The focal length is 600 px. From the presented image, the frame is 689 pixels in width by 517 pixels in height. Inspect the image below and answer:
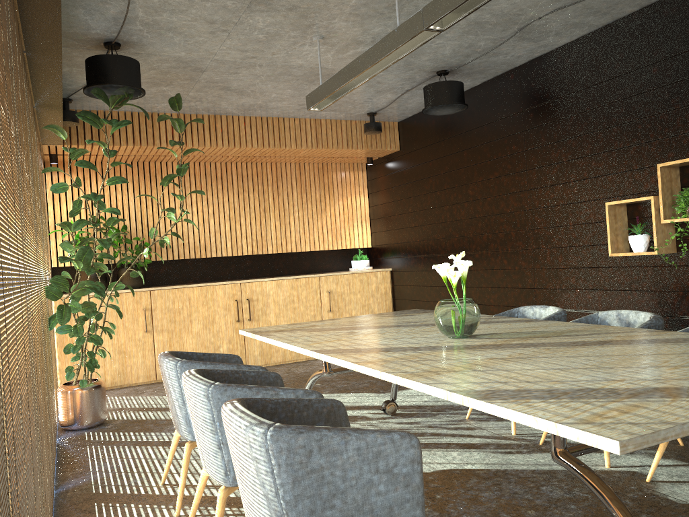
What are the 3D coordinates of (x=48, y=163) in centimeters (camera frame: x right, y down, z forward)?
(-399, -127, 805)

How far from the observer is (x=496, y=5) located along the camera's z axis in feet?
16.3

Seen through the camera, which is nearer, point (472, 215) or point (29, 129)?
point (29, 129)

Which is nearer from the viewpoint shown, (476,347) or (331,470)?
(331,470)

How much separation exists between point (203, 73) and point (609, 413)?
17.8 feet

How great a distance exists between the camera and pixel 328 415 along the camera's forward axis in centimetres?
273

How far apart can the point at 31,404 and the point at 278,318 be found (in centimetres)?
620

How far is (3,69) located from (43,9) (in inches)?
60.2

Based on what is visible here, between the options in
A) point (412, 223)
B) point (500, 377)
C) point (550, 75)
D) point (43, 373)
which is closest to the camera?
point (500, 377)

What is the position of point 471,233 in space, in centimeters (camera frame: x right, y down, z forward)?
(162, -31, 763)

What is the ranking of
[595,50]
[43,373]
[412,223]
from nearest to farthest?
[43,373] → [595,50] → [412,223]

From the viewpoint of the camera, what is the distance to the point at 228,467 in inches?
113

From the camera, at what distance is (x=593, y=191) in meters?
5.85

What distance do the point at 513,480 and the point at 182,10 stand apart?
416 centimetres

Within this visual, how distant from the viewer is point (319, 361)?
28.8ft

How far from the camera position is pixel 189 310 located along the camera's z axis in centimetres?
818

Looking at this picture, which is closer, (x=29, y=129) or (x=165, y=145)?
(x=29, y=129)

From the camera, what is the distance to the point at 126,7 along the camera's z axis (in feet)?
14.8

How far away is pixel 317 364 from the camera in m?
8.51

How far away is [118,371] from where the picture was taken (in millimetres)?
7778

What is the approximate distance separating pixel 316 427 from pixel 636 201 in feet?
13.8

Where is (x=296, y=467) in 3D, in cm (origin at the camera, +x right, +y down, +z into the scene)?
(-16, 71, 204)

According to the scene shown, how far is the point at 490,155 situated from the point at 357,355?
4553mm
